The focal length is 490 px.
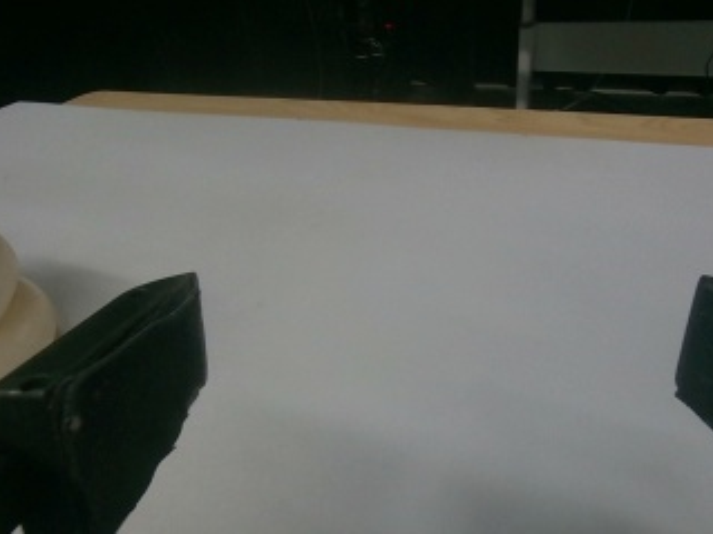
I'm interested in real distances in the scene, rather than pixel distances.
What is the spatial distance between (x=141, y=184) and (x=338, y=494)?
0.30 m

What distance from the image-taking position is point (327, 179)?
344 mm

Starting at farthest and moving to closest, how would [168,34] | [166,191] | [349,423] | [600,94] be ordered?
[600,94], [168,34], [166,191], [349,423]

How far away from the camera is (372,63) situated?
5.958 feet

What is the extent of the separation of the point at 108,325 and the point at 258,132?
378 mm

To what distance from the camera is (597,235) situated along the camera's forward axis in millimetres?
252

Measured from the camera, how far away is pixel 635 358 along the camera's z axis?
0.616 ft

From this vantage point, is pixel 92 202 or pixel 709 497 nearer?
pixel 709 497

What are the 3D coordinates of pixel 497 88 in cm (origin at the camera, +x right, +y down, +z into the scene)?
(52.2, -66.1, 175.7)

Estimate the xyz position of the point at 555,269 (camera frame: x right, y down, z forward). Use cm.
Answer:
(10.0, 0.1, 23.7)

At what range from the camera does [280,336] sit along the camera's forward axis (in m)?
0.23

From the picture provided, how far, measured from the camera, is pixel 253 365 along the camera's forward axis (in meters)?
0.22

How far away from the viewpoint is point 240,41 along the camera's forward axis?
1397 millimetres

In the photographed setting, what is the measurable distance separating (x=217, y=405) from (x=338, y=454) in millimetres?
58

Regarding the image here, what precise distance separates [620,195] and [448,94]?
168.7cm

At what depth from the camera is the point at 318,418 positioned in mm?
190

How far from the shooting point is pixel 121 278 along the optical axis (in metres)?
0.28

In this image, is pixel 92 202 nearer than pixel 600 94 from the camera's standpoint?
Yes

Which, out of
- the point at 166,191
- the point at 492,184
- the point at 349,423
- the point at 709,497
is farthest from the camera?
the point at 166,191

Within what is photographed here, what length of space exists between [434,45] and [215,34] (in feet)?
2.71

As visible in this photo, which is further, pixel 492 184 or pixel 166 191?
pixel 166 191

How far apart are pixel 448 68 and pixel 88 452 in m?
1.92

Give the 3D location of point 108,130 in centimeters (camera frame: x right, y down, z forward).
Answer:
(-23.9, -13.2, 48.5)
